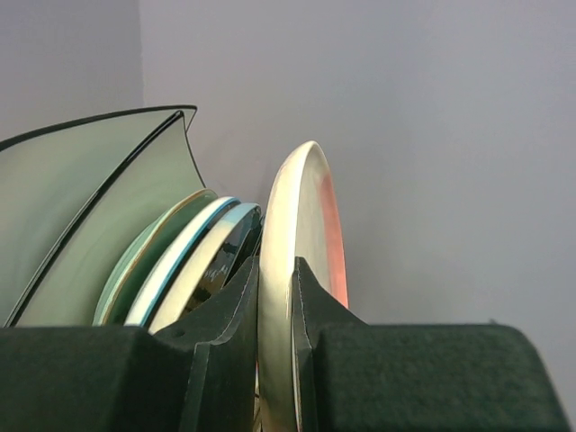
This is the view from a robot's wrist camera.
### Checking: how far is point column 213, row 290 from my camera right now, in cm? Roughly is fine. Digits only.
25

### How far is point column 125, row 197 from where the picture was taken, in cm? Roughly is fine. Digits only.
24

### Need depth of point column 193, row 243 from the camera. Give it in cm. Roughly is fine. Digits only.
25

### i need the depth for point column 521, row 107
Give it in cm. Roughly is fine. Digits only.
31

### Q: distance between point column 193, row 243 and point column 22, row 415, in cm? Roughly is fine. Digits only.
22

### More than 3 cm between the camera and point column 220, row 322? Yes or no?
Yes.

